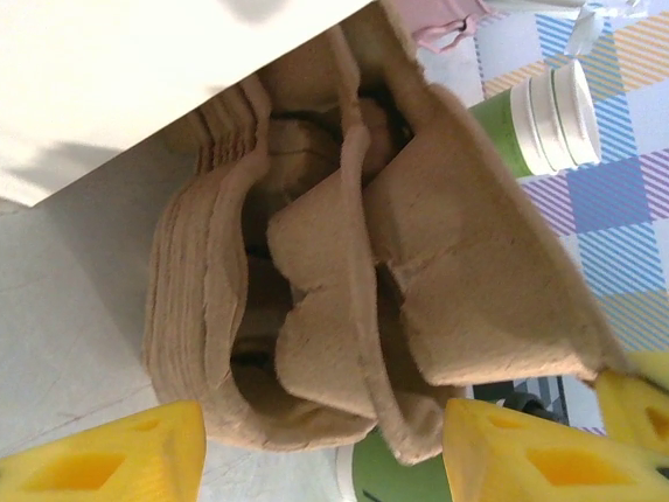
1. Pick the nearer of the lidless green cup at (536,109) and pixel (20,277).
pixel (20,277)
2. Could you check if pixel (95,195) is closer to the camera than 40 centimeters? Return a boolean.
True
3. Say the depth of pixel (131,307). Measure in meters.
Around 0.193 meters.
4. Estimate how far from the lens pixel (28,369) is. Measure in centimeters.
Its depth is about 15.8 centimeters.
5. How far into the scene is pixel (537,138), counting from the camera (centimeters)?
The depth is 37.5 centimeters.
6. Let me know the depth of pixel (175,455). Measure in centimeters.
That's 7.5 centimeters.
